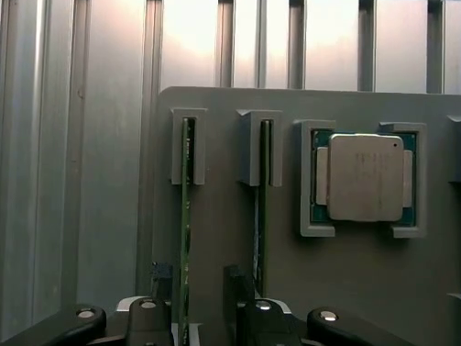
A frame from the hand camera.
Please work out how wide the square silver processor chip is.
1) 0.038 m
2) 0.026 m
1)
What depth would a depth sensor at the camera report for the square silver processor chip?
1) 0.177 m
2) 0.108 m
1)
